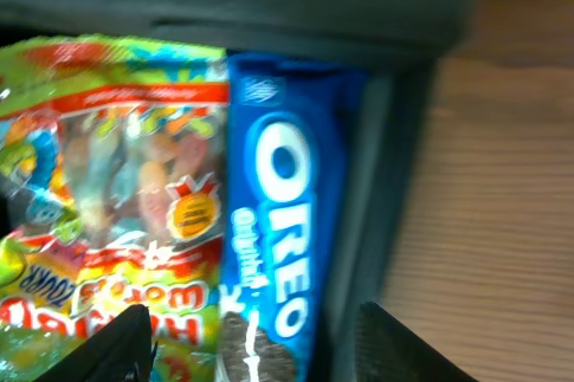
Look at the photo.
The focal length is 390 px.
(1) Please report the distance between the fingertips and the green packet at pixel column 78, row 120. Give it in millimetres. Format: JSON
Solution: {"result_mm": 125}
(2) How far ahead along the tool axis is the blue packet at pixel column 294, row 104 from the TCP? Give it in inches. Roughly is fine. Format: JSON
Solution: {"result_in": 3}
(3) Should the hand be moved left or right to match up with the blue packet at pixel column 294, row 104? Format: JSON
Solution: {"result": "right"}
